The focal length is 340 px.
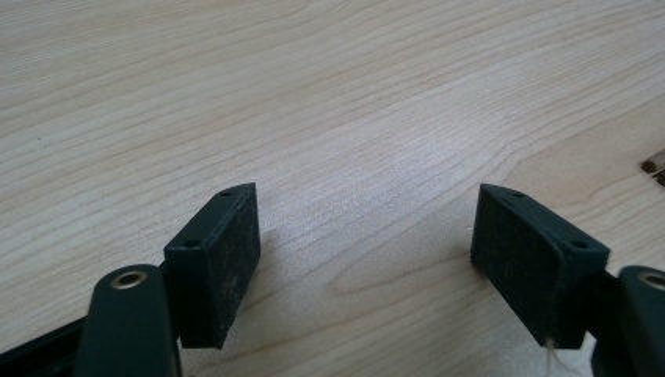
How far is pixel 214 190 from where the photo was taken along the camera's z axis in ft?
0.389

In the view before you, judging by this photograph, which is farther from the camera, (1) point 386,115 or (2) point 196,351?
(1) point 386,115

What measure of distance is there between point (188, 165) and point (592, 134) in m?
0.153

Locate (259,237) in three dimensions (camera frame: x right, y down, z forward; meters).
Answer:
(-0.022, 0.015, 0.104)

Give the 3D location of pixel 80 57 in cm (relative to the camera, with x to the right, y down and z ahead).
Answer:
(-11.4, -5.9, 15.2)

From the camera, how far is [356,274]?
10.4 centimetres

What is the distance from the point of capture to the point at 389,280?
0.339 feet

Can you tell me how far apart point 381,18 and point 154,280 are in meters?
0.154

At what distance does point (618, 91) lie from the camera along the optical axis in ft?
0.462

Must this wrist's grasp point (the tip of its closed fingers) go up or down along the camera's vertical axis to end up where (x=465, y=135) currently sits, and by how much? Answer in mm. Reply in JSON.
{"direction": "up", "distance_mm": 28}

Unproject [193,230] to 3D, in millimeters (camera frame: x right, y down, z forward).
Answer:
(-29, 9, 70)

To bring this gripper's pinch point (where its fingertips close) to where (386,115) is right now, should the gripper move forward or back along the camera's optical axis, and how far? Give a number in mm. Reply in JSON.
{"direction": "forward", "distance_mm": 21}

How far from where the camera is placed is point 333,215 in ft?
0.374

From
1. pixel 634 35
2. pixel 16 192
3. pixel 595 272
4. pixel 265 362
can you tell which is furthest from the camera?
pixel 634 35

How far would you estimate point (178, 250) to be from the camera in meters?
0.064

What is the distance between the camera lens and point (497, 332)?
0.315 feet

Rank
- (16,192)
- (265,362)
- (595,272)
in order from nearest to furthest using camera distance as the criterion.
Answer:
(595,272)
(265,362)
(16,192)

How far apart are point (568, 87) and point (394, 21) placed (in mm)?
82

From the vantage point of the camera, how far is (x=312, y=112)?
136 mm

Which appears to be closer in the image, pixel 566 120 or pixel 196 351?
pixel 196 351

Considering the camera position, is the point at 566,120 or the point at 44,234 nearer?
the point at 44,234

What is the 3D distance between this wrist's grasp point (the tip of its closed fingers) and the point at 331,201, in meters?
0.011

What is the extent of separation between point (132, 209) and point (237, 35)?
3.69 inches

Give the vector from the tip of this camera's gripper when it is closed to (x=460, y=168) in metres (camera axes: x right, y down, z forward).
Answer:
(0.036, -0.015, 0.009)

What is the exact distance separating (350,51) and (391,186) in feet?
0.234

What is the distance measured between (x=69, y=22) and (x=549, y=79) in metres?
0.224

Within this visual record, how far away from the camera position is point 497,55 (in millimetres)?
152
